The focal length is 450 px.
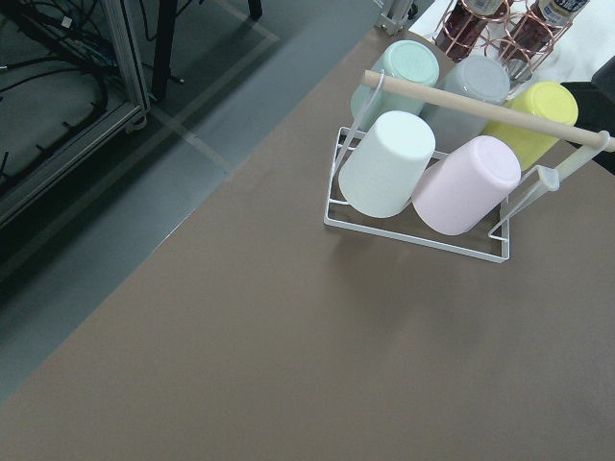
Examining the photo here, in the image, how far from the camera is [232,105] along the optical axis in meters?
1.559

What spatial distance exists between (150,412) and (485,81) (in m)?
0.446

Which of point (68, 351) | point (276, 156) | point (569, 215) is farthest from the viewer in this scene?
point (569, 215)

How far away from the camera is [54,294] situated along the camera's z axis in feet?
4.006

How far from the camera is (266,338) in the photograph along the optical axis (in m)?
0.458

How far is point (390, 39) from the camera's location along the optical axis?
2.096 feet

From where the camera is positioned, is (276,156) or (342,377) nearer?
(342,377)

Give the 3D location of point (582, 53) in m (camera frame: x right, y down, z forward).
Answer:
(0.545, -0.357, 0.881)

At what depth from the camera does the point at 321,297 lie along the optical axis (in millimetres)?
485

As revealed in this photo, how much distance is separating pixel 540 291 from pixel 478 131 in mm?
214

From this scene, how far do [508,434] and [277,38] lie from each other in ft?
5.253

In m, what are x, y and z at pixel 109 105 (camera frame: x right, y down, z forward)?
(-0.588, -0.378, 1.319)

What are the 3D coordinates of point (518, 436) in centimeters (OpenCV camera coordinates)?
(22.2, 21.5, 46.9)

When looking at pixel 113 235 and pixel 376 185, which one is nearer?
pixel 376 185

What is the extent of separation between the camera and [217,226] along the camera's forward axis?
0.491 metres

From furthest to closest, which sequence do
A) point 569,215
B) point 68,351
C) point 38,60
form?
point 38,60 → point 569,215 → point 68,351

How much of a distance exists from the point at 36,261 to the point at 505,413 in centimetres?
124.3

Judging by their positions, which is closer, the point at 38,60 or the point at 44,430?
the point at 44,430

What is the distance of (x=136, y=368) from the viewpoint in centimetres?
42.3

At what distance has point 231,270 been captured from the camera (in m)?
0.476

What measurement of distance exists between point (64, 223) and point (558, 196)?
1.258 metres

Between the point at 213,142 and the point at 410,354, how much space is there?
46.32 inches

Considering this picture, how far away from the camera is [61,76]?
1.305 m
